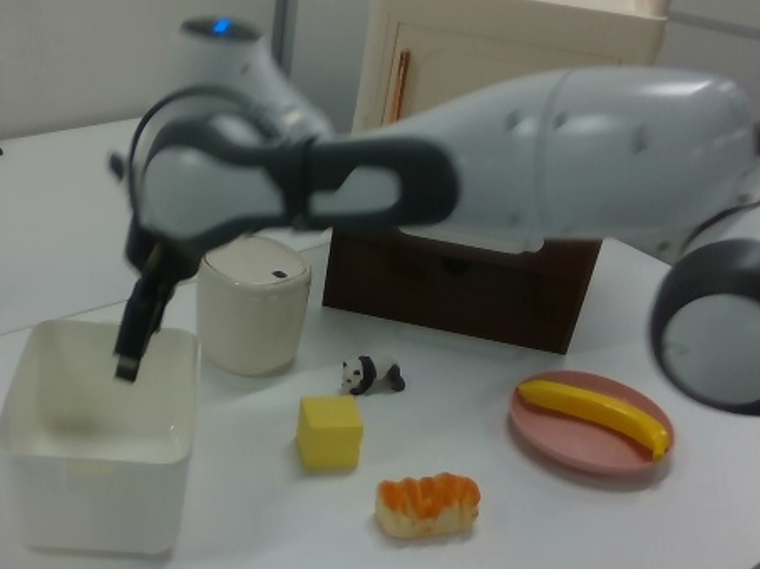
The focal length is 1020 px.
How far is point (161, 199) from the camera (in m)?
0.765
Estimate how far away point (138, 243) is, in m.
0.936
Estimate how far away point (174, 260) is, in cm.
93.7
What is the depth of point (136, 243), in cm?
93.8
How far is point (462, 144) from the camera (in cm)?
66.3
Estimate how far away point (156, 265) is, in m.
0.939
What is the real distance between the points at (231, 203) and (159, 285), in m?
0.229
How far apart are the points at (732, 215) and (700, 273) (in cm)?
7.1
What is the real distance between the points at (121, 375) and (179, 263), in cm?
13.4
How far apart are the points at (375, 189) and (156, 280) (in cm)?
31.9
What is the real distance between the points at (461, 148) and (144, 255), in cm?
36.4
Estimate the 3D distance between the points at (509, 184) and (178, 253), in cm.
36.0
